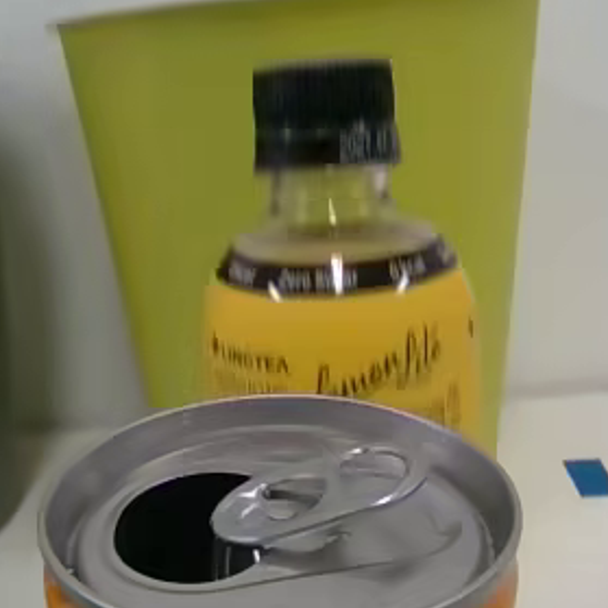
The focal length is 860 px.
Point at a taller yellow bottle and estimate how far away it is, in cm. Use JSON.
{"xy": [332, 282], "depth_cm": 17.0}
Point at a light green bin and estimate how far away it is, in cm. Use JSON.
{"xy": [166, 116], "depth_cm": 29.4}
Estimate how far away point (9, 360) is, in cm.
42.4
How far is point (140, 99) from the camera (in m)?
0.296
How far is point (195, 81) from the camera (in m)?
0.282
